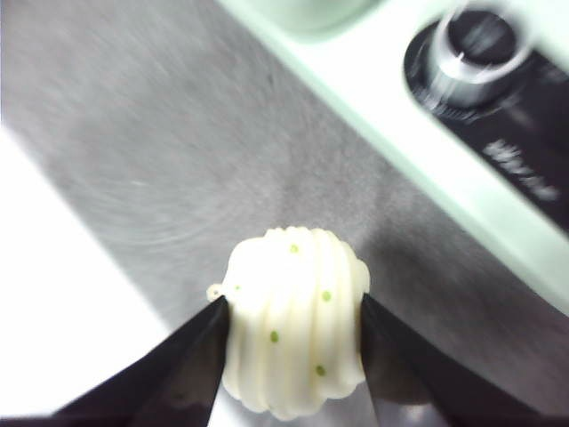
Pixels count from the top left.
am i right that the point at (396, 343) is further from camera than the point at (148, 345)
A) No
B) Yes
A) No
How far back from the lens is the point at (511, 153)?
A) 15.7 cm
B) 24.4 cm
A) 15.7 cm
How far off is the point at (5, 274) from the point at (396, 343)?
A) 16.4 cm
B) 25.6 cm
B) 25.6 cm
